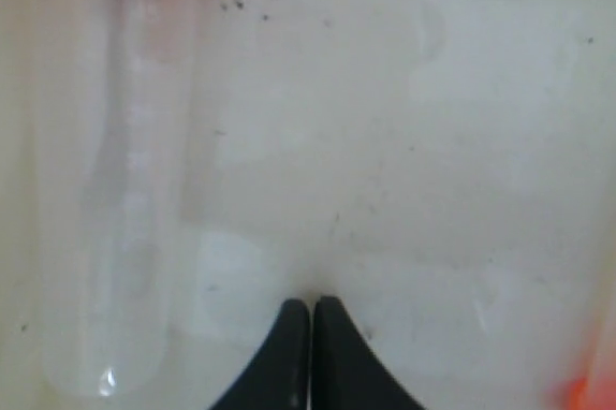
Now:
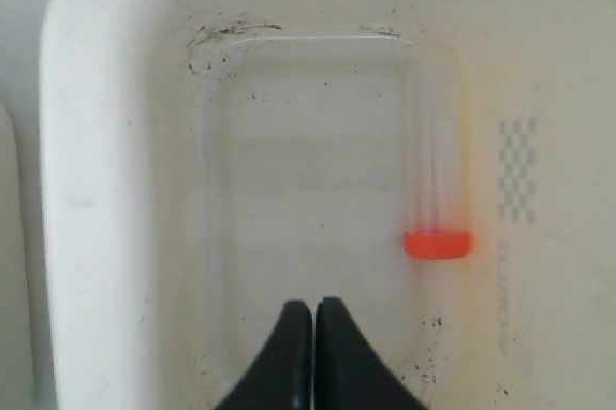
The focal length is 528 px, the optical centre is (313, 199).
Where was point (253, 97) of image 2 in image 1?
[232, 13]
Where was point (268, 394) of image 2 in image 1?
on the gripper
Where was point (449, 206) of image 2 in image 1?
out of view
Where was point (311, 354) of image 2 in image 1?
on the gripper
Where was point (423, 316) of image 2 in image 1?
out of view
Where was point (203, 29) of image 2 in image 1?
out of view
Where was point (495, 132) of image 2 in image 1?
out of view
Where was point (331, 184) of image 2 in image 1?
[405, 252]
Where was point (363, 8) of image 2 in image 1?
out of view
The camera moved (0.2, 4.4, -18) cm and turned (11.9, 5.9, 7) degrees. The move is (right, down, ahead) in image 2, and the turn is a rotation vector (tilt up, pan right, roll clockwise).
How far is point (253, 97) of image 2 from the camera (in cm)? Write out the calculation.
Match in image 1: (232, 13)
Lens distortion: small
Corrected for the turn = (232, 13) rotated by (-11.9, -5.9, -7) degrees = (165, 141)
Shift in x = 165 - 253 = -88 px
Pixels from centre = 165 - 313 = -148 px
Depth = (focal length * move right - pixels from centre * move ahead) / shift = (528 * 0.2 - (-148) * (-18)) / (-88) = (105.6 - 2664) / (-88) = -2558.4 / (-88) = 29.1 cm
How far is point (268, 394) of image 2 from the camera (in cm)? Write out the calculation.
Match in image 1: it moves with the camera, so can't triangulate
Estimated depth: about 7.8 cm
